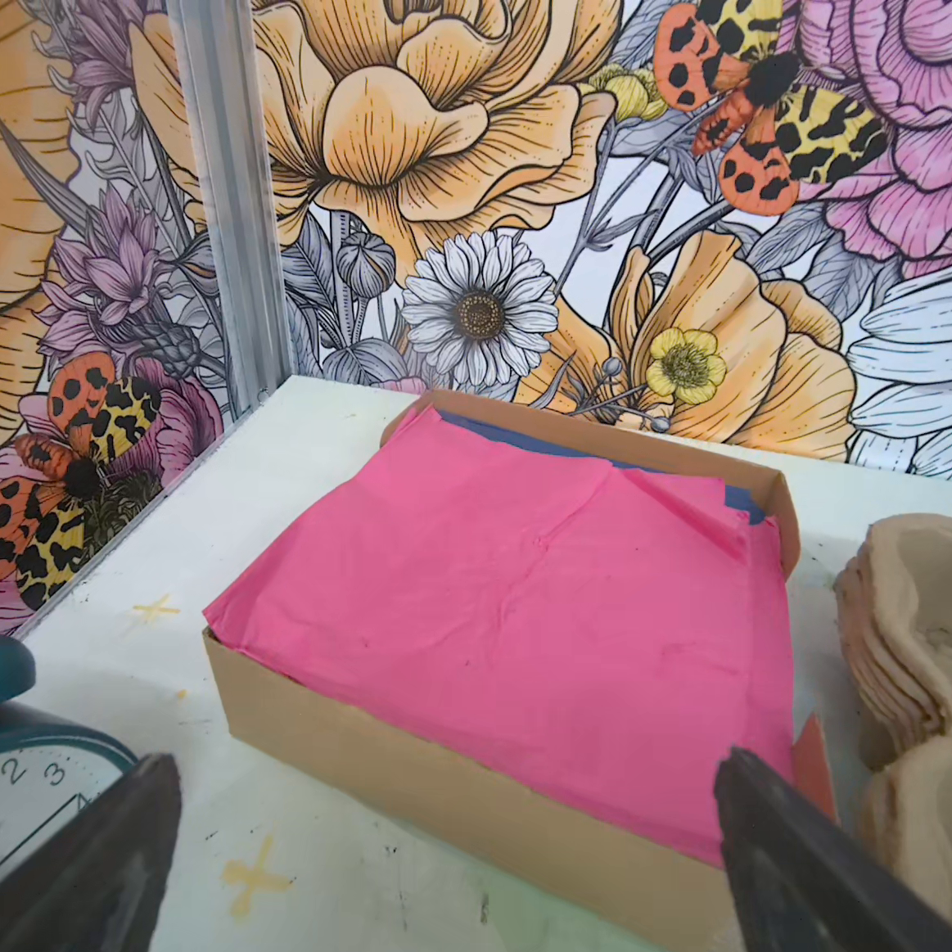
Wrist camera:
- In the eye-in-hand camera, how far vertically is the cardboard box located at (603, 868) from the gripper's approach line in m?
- down: 0.08 meters
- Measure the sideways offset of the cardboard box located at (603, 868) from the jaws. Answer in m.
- right: 0.05 meters
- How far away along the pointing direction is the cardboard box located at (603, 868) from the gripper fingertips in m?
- 0.04 meters
